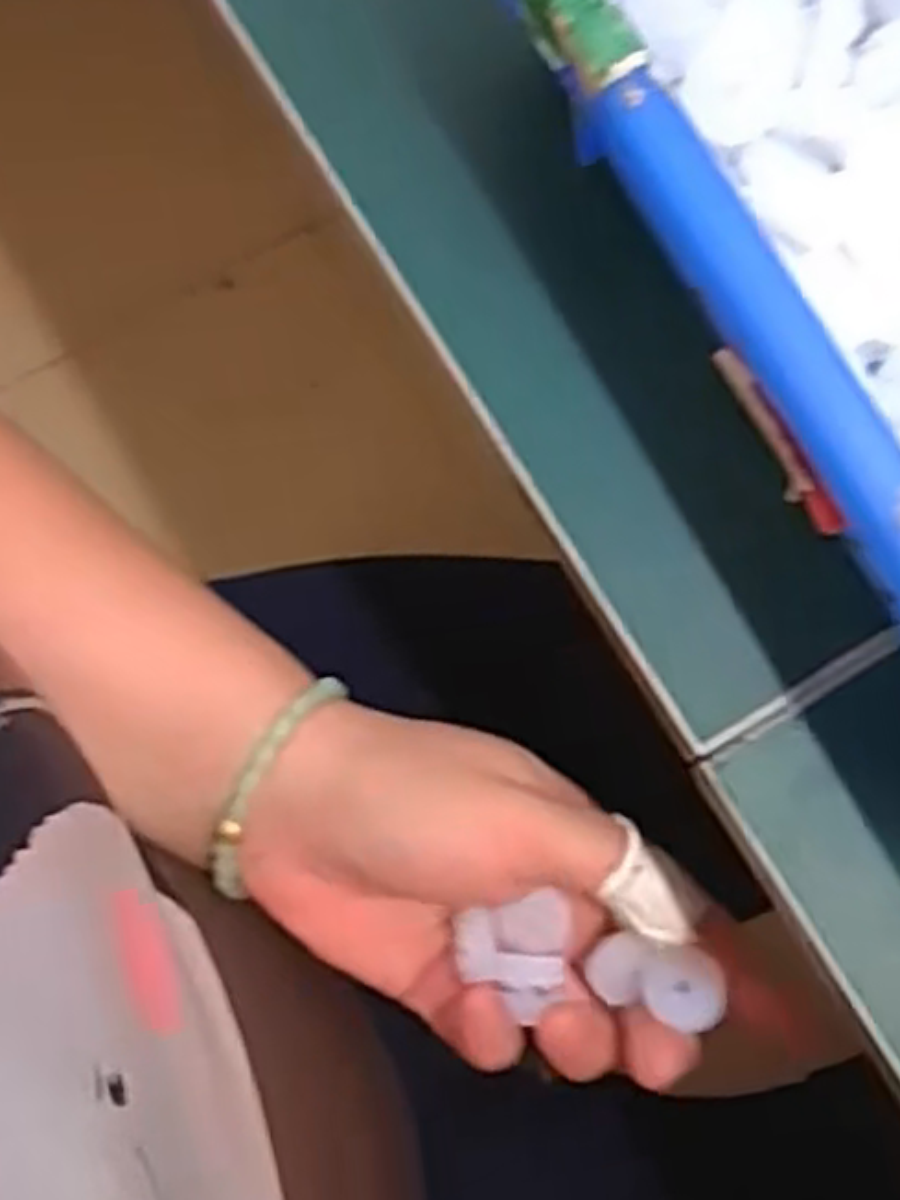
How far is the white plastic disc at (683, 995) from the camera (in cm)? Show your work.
Opposite edges: (684, 946), (684, 1034)
Actual size ≈ 2.3 cm
Size in the image = 1034 − 946 = 88 px
Focal length ≈ 1230 px
Depth = focal length × actual size / size in the image = 1230 × 2.3 / 88 = 32.1 cm
